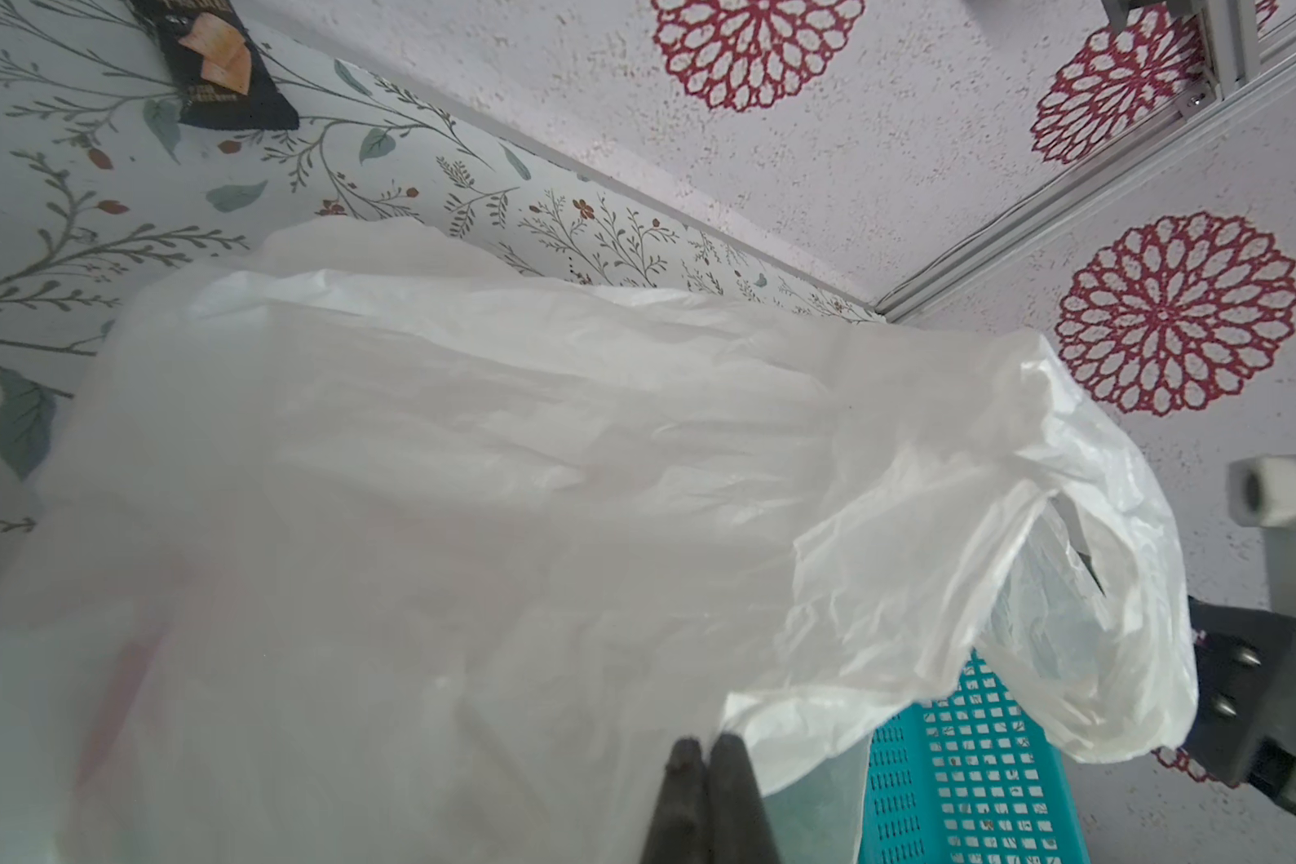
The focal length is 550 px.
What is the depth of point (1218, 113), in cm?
57.0
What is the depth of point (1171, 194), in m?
0.613
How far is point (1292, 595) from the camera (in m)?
0.235
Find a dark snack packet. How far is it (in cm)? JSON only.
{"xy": [213, 76], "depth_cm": 26.5}
